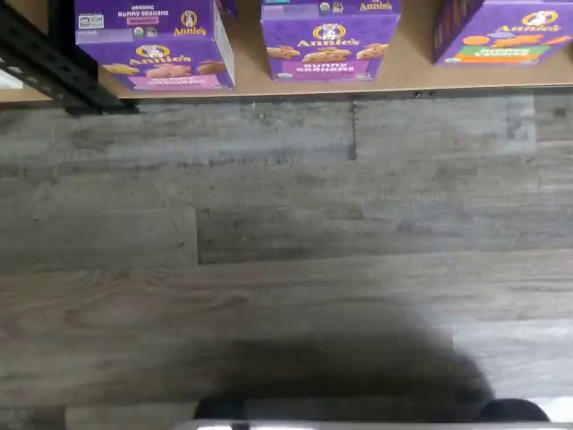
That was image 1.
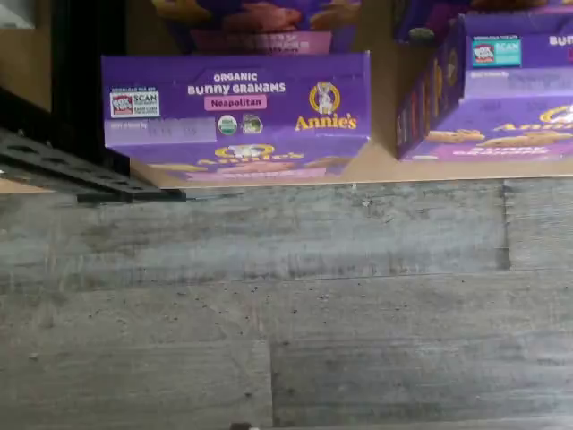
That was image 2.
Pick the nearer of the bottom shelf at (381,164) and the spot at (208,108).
The spot at (208,108).
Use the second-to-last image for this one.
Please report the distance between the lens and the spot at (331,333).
0.784 m.
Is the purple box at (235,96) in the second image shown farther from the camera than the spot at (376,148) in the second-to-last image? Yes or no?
No.
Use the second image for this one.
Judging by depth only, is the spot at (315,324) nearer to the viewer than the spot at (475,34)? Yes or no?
No.
